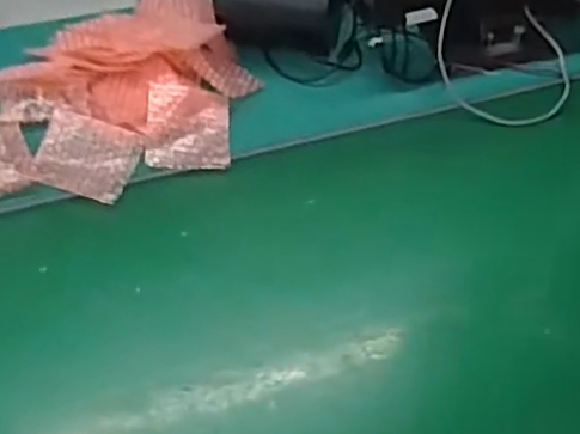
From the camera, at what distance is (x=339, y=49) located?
3.681 feet

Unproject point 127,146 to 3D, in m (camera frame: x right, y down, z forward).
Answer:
(-0.196, -0.084, 0.962)

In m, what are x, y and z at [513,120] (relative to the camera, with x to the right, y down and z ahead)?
(0.315, -0.136, 1.075)

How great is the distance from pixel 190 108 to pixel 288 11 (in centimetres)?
18.1

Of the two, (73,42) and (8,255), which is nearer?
(8,255)

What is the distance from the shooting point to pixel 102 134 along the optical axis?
0.96 metres

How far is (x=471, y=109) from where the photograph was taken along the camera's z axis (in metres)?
1.05

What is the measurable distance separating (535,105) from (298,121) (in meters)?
0.34

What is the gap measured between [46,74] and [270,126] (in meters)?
0.29

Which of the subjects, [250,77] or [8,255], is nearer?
[8,255]

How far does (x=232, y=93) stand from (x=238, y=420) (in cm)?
46.0

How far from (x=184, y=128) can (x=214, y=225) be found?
12.6 centimetres

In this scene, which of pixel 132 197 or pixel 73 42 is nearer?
pixel 132 197

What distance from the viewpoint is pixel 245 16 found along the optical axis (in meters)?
1.05

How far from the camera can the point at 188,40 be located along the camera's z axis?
101.2cm

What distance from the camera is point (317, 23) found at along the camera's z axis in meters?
1.03

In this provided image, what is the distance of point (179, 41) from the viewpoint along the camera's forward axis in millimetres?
1006

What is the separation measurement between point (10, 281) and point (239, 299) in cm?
27.6

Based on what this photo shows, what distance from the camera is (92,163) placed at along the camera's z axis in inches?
37.45

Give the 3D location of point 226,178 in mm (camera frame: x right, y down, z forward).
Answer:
(-79, -47, 992)
